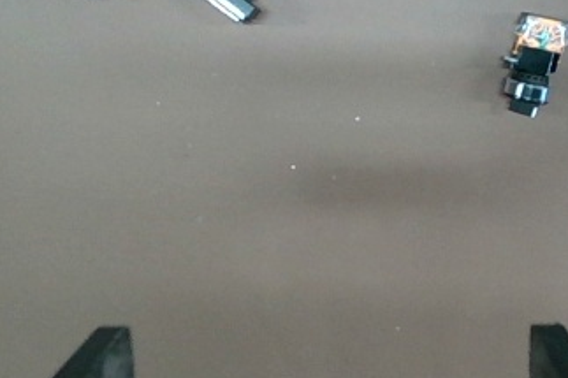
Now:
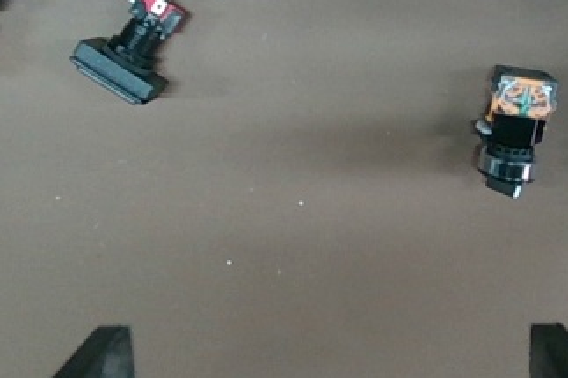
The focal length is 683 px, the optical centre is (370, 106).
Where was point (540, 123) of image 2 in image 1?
[555, 56]
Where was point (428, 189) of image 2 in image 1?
[461, 112]
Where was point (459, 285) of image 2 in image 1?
[481, 197]
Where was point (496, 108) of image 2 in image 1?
[522, 41]
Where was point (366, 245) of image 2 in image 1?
[408, 157]
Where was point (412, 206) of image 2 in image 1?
[447, 126]
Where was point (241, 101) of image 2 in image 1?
[317, 30]
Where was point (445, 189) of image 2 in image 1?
[475, 112]
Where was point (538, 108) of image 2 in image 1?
[555, 43]
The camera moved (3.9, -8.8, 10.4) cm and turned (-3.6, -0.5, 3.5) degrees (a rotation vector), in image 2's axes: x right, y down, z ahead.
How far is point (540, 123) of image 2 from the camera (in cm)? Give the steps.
Match in image 1: (555, 56)
Lens distortion: small
Without the rotation = (555, 56) rotated by (3.6, 0.5, -3.5) degrees = (558, 1)
Disparity in y = 1 - 123 = -122 px
Pixels from centre = 1 - 106 = -105 px
Depth = (focal length * move down - pixels from centre * move ahead) / disparity = (683 * (-8.8) - (-105) * 10.4) / (-122) = (-6010.4 - (-1092)) / (-122) = -4918.4 / (-122) = 40.3 cm
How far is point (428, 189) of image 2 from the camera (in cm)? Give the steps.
Match in image 1: (461, 112)
Lens distortion: small
Without the rotation = (461, 112) rotated by (3.6, 0.5, -3.5) degrees = (466, 63)
Disparity in y = 63 - 189 = -126 px
Pixels from centre = 63 - 106 = -43 px
Depth = (focal length * move down - pixels from centre * move ahead) / disparity = (683 * (-8.8) - (-43) * 10.4) / (-126) = (-6010.4 - (-447.2)) / (-126) = -5563.2 / (-126) = 44.2 cm
